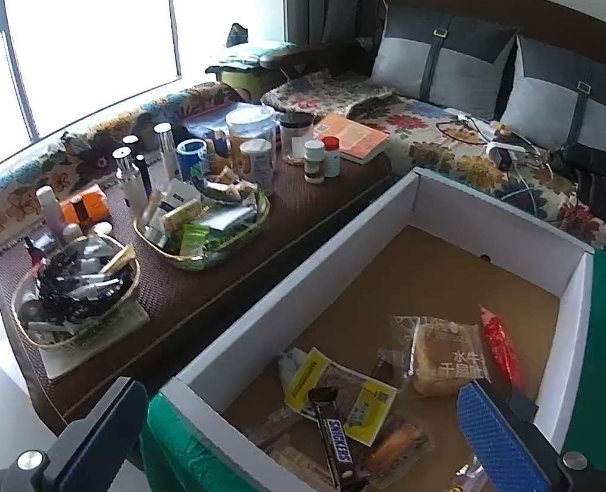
Estimate how far from the lens the spot at x=206, y=282 is. I need it in metres. A rough figure will do. Leave out the unit.
=> 0.61
how far the spot at x=266, y=357 from the spot at x=494, y=156
I need it in metres. A rough figure will do. Leave out the unit.
=> 0.90
The spot at x=581, y=256 or the spot at x=357, y=178, which one's closer?
=> spot at x=581, y=256
Please report the distance between the lens and the spot at x=494, y=156. I need it in metres. A rough figure will do. Leave out the unit.
=> 0.95
Tell me the distance between the spot at x=581, y=256 and the spot at x=48, y=376. I need it in metres. A rough figure will do. Leave out the unit.
=> 0.82
